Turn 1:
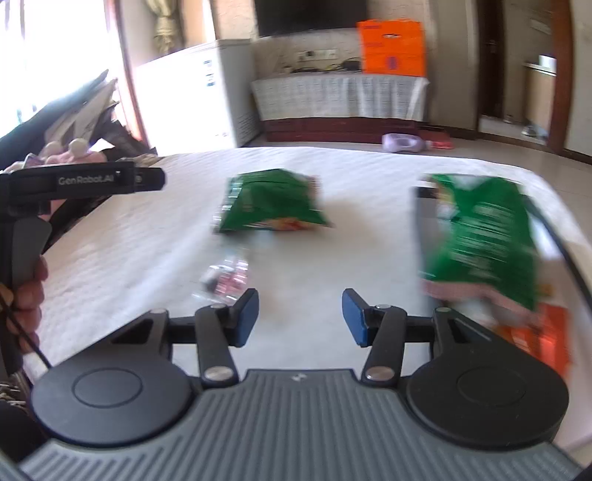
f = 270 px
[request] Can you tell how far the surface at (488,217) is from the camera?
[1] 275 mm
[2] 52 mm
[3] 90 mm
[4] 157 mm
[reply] [4]
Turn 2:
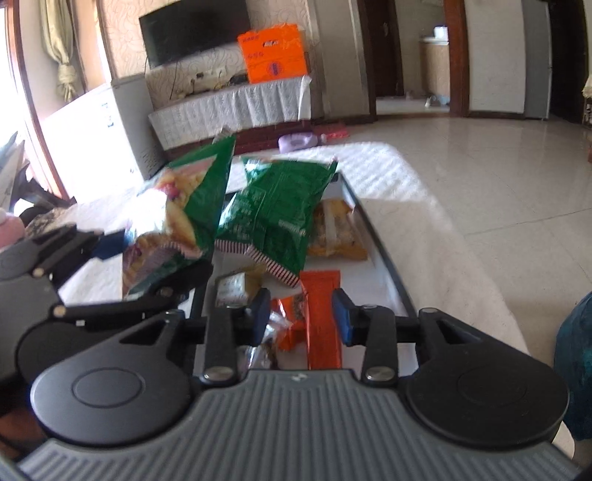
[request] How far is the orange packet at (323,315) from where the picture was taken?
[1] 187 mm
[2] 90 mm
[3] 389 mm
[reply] [1]
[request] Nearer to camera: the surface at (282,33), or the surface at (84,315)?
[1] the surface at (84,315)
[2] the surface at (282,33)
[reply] [1]
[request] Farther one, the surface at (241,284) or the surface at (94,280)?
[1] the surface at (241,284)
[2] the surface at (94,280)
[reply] [2]
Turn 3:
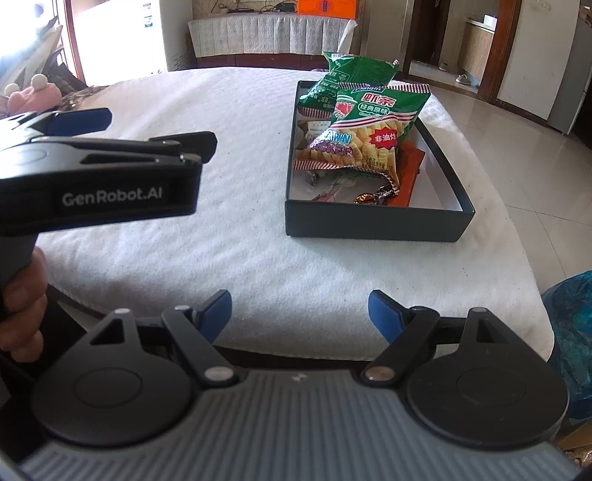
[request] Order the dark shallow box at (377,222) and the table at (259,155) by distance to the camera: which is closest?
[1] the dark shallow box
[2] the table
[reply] [1]
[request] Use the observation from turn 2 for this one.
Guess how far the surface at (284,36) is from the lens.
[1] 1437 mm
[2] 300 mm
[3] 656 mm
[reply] [1]
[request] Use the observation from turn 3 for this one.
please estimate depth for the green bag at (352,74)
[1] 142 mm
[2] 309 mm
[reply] [2]
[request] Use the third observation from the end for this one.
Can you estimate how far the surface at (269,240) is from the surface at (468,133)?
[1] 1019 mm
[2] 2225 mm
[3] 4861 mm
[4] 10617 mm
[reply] [2]
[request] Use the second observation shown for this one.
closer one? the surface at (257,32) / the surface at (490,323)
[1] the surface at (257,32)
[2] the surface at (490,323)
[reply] [2]
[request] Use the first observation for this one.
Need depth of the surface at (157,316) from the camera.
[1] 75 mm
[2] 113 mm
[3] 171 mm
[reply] [1]
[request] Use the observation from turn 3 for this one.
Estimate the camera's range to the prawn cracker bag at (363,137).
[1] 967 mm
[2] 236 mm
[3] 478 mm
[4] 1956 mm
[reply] [2]
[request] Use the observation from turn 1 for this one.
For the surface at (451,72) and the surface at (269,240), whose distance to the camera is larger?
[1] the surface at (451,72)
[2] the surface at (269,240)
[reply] [1]
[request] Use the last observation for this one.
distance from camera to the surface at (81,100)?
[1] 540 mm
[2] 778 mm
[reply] [1]
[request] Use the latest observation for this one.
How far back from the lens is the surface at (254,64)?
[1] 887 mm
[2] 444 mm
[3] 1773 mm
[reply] [3]
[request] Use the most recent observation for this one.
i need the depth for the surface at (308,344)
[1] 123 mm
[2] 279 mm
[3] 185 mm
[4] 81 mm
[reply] [3]
